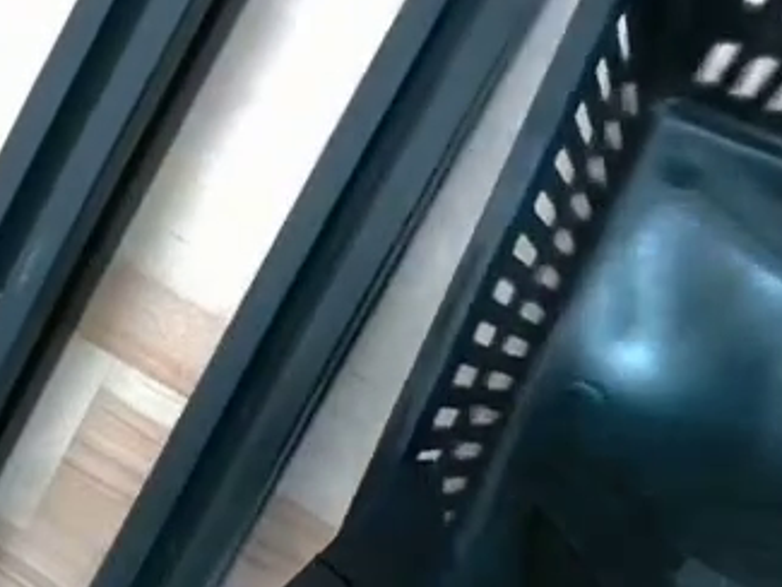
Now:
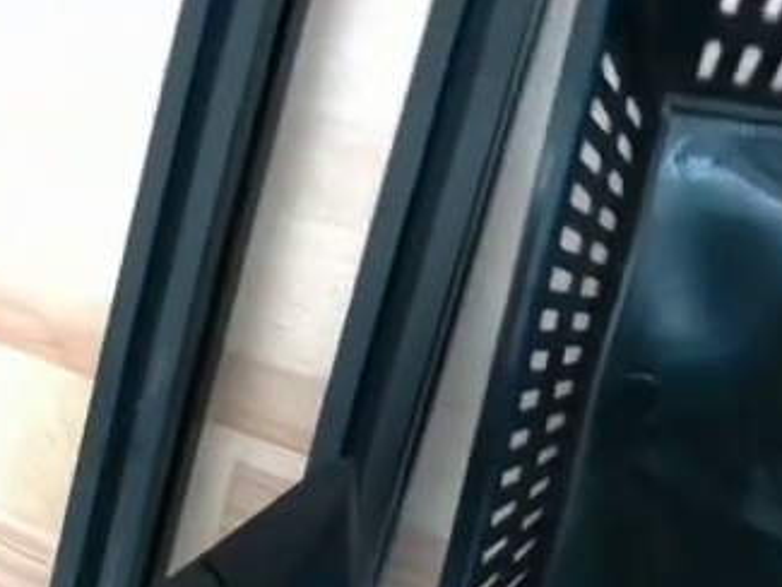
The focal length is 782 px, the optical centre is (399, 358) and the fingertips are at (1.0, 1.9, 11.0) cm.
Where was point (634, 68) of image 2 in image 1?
[646, 45]
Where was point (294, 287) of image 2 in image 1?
[213, 202]
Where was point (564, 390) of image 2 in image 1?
[499, 384]
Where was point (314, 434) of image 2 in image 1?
[200, 376]
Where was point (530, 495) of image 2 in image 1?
[443, 491]
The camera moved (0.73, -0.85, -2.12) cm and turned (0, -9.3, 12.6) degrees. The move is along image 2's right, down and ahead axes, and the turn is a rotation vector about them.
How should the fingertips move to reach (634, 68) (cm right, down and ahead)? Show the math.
In image 1: (646, 45)
Lens distortion: small
With the camera's turn undone = (646, 45) rotated by (0, 9.3, -12.6) degrees = (712, -37)
Shift in y = -37 - 68 = -105 px
Pixels from centre = -37 - 358 = -395 px
Depth = (focal length * move down - pixels from centre * move ahead) / shift = (782 * (-0.85) - (-395) * (-2.12)) / (-105) = (-664.7 - 837.4) / (-105) = -1502.1 / (-105) = 14.3 cm
Right of the camera = (x - centre x) * depth / focal length = (634 - 399) * 14.3 / 782 = 4.3 cm
Down from the camera = (y - centre y) * depth / focal length = (68 - 358) * 14.3 / 782 = -5.3 cm
From the fingertips = (right, down, depth) - fingertips = (4.3, -5.3, 14.3) - (1.0, 1.9, 11.0) = (3.3, -7.2, 3.3) cm
Is that point where the fingertips would close? no
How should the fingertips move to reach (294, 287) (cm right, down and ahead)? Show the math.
In image 1: (213, 202)
Lens distortion: small
With the camera's turn undone = (213, 202) rotated by (0, 9.3, -12.6) degrees = (314, 236)
Shift in y = 236 - 287 = -51 px
Pixels from centre = 236 - 358 = -122 px
Depth = (focal length * move down - pixels from centre * move ahead) / shift = (782 * (-0.85) - (-122) * (-2.12)) / (-51) = (-664.7 - 258.64) / (-51) = -923.34 / (-51) = 18.1 cm
Right of the camera = (x - centre x) * depth / focal length = (294 - 399) * 18.1 / 782 = -2.4 cm
Down from the camera = (y - centre y) * depth / focal length = (287 - 358) * 18.1 / 782 = -1.6 cm
From the fingertips = (right, down, depth) - fingertips = (-2.4, -1.6, 18.1) - (1.0, 1.9, 11.0) = (-3.4, -3.5, 7.1) cm
Is that point where the fingertips would close? no
